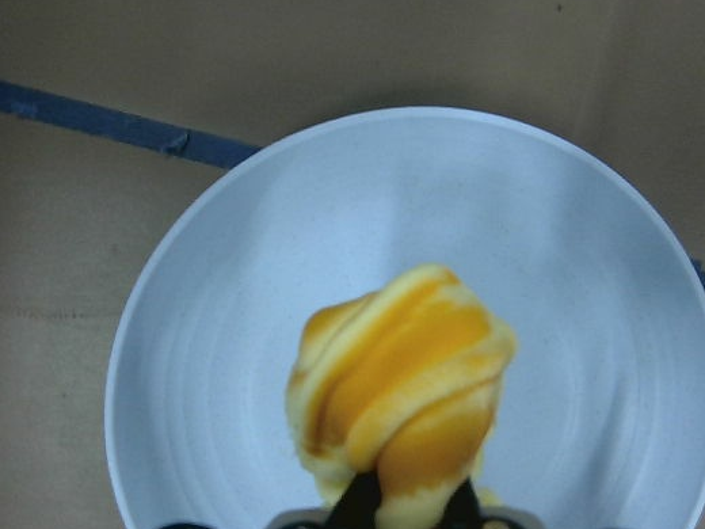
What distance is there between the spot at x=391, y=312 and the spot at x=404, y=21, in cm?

11.5

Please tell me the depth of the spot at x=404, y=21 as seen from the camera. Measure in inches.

8.4

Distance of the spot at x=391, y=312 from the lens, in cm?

14.9

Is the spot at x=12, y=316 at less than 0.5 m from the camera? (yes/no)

Yes

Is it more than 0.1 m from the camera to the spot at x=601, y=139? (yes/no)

Yes

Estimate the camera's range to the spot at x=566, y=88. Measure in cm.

21.9

